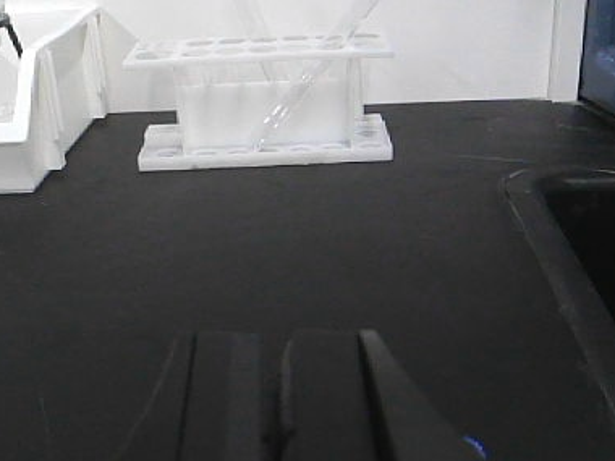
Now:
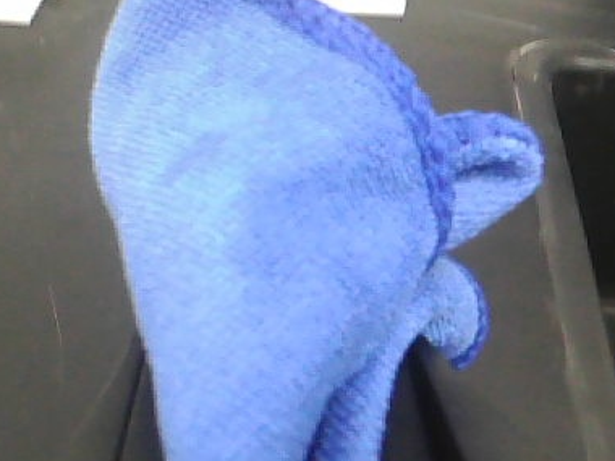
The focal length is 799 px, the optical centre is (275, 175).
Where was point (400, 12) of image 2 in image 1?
[389, 157]
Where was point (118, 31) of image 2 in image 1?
moved
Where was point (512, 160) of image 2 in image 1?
moved
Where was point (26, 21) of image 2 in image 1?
[30, 190]
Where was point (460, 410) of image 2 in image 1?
on the gripper
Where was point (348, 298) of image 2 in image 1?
out of view
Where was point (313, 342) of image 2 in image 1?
out of view
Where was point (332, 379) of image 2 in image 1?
out of view
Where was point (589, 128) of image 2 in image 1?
[595, 250]
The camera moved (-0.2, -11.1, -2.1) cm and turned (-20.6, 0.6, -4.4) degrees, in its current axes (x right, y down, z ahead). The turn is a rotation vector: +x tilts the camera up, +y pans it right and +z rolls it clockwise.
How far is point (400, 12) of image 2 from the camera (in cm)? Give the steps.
Same point in image 1: (389, 157)
Lens distortion: small
Corrected for the turn = (389, 157) rotated by (20.6, -0.6, 4.4) degrees = (401, -136)
Disparity in y = -136 - 12 = -148 px
Pixels from centre = -136 - 175 = -311 px
Depth = (focal length · move down - pixels from centre · move ahead) / disparity = (799 · (-11.1) - (-311) · (-2.1)) / (-148) = (-8868.9 - 653.1) / (-148) = -9522 / (-148) = 64.3 cm
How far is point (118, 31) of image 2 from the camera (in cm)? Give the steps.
Same point in image 1: it moved, so can't triangulate
Depth ≈ 11.0 cm
